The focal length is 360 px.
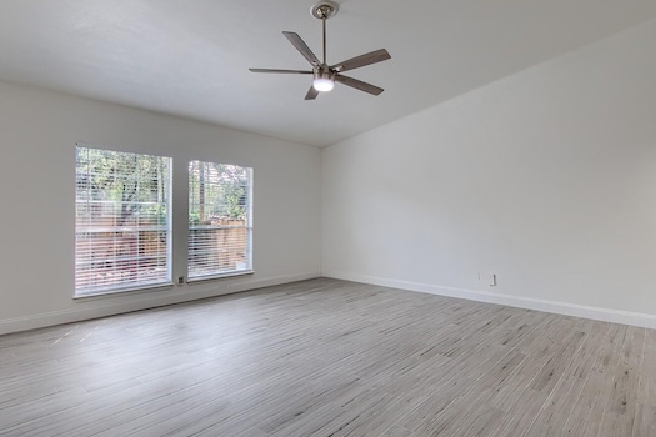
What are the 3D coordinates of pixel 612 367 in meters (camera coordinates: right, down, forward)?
(2.45, 1.28, 3.01)

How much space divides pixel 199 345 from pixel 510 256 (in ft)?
13.7

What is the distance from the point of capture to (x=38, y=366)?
10.7 ft

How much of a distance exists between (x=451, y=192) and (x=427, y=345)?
2798mm

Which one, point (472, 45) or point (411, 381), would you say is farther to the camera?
point (472, 45)

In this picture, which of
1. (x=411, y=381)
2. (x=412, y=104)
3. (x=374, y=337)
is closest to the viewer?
(x=411, y=381)

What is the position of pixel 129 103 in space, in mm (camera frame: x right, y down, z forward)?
(-2591, -1518, 4850)

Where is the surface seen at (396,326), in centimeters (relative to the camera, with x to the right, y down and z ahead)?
(81, 126, 422)

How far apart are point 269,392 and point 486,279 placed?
379cm

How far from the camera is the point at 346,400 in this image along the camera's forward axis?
2.58 m

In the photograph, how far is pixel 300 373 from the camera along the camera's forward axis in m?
3.02

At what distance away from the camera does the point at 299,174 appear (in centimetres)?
718

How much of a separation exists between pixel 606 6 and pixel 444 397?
4167 mm

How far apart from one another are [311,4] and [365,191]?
402 cm

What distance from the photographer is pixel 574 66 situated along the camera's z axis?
4.44 metres

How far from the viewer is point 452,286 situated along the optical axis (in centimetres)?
562

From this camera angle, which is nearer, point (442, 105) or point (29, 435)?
point (29, 435)

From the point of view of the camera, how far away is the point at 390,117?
242 inches

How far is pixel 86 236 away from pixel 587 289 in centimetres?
632

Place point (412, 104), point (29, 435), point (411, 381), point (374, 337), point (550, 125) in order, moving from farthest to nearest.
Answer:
point (412, 104)
point (550, 125)
point (374, 337)
point (411, 381)
point (29, 435)

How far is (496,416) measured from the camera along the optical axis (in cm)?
232

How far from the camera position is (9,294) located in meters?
4.16
